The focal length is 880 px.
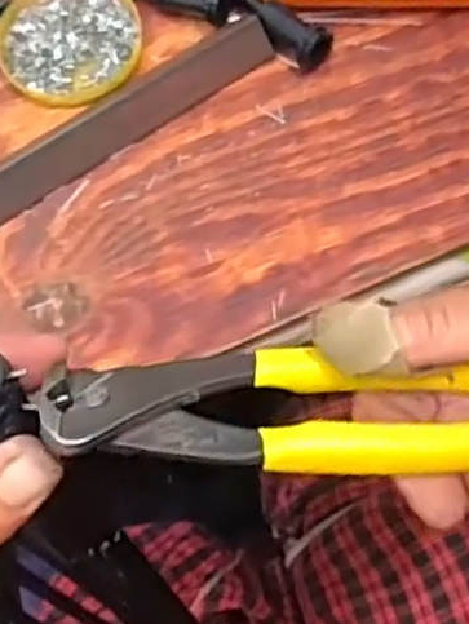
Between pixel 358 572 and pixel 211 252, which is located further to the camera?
pixel 358 572

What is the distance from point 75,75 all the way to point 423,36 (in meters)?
0.207

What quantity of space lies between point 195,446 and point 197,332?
20.8cm

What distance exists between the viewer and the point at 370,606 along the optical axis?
555 millimetres

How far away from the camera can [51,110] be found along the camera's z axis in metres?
0.505

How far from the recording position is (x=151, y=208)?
477mm

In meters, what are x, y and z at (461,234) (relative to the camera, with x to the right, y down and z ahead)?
(0.122, -0.042, 0.463)

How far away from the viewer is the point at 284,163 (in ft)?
1.588

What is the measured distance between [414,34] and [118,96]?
17.8 centimetres

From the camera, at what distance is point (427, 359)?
10.15 inches

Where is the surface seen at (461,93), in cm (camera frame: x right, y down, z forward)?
(13.1, -12.5, 48.7)

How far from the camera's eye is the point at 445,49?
0.497 meters

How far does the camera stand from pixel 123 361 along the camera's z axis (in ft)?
1.475

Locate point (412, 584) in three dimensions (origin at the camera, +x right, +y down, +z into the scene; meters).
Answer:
(0.111, 0.168, 0.555)

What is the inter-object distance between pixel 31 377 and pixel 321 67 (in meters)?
0.316

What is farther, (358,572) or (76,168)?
(358,572)

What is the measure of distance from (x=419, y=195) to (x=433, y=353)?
22.7 centimetres

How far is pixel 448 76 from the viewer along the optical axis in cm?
49.1

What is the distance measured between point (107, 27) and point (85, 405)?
1.101ft

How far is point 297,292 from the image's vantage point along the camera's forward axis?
0.458 metres
